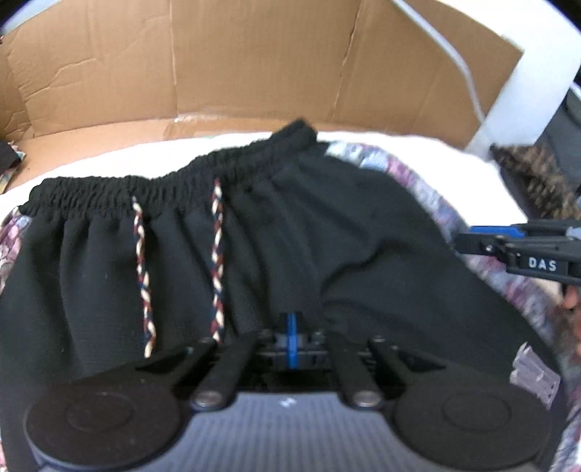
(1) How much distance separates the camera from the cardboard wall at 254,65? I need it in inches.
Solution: About 10.2 in from the camera.
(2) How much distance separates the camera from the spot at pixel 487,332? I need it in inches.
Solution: About 6.8 in from the camera.
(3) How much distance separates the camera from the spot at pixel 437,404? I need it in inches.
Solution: About 2.0 in from the camera.
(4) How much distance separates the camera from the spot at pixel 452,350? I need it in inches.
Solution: About 6.4 in from the camera.
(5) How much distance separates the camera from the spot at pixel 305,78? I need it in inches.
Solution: About 10.9 in from the camera.
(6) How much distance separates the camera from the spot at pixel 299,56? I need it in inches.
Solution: About 9.8 in from the camera.
